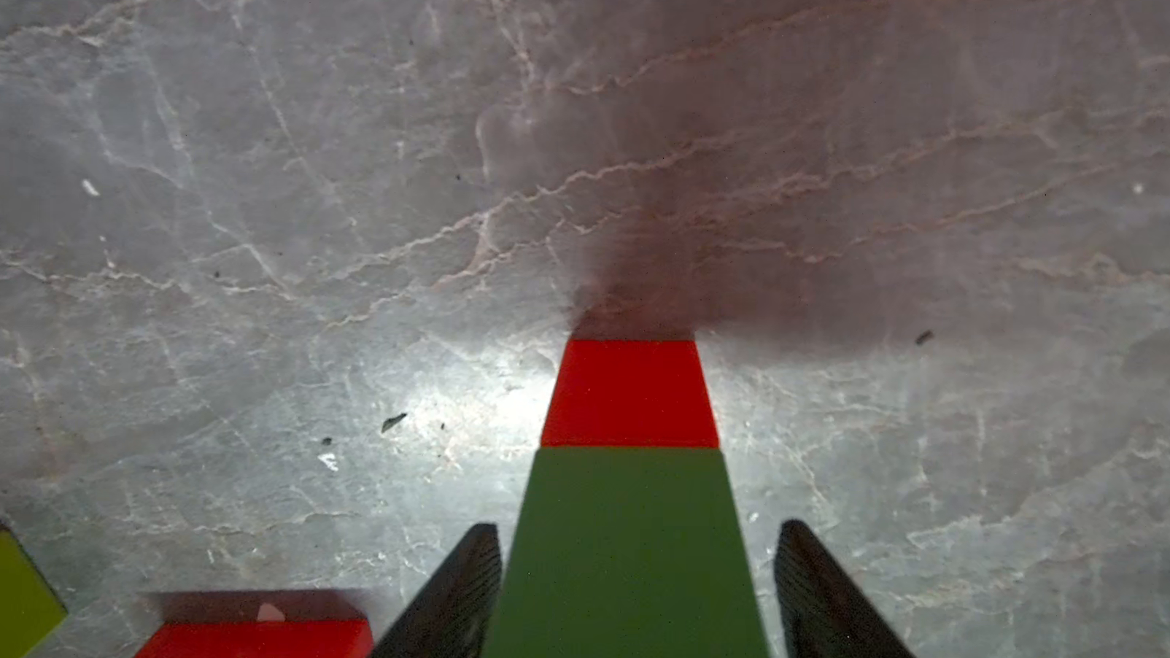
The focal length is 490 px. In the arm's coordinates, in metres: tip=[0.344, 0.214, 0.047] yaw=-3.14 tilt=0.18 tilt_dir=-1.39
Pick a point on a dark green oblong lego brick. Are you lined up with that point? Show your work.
Dark green oblong lego brick: pixel (627, 635)
Going straight down, the gripper lands at: (640, 441)
Error right in the image ≈ 0.000 m
Error up in the image ≈ 0.017 m (as if seen from straight overhead; perspective puts the point's pixel below the landing spot)
Image right, in the arm's axes = (cos(yaw), sin(yaw)) = (cos(-3.14), sin(-3.14)) = (-1.000, -0.002)
Image up, in the arm's axes = (-sin(yaw), cos(yaw)) = (0.002, -1.000)
Move = error right · image right + error up · image up = 0.000 · (-1.000, -0.002) + 0.017 · (0.002, -1.000) = (0.000, -0.017) m
New position = tip + move = (0.344, 0.214) + (0.000, -0.017) = (0.344, 0.197) m
Length of the move = √(0.000² + (-0.017)²) = 0.017 m
Lined up (within 0.02 m)? 0.017 < 0.02, so yes
